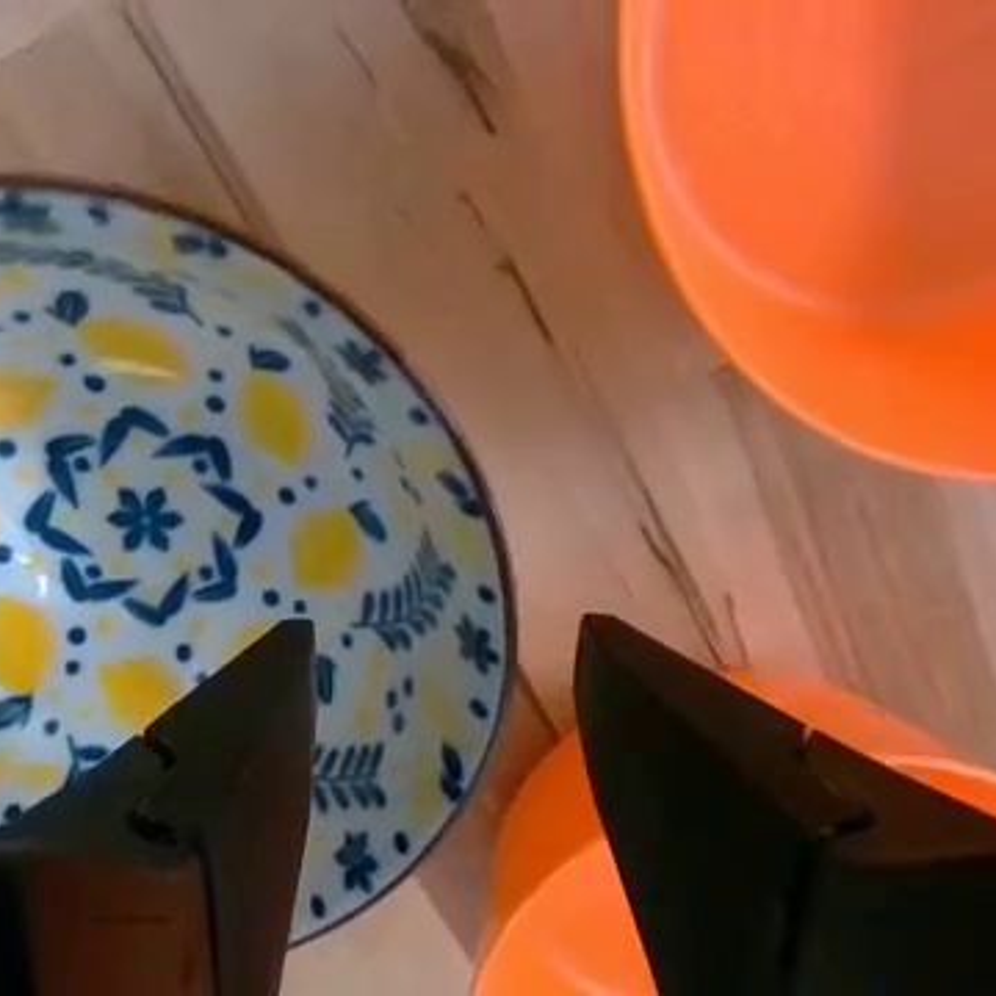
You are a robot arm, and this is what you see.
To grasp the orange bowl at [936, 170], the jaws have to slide right.
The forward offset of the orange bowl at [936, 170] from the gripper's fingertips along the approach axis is 6 centimetres.
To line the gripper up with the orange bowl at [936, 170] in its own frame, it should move 8 centimetres to the right and 6 centimetres up.
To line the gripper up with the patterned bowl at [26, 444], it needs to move 7 centimetres to the left.
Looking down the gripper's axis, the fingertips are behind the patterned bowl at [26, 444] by 5 centimetres.
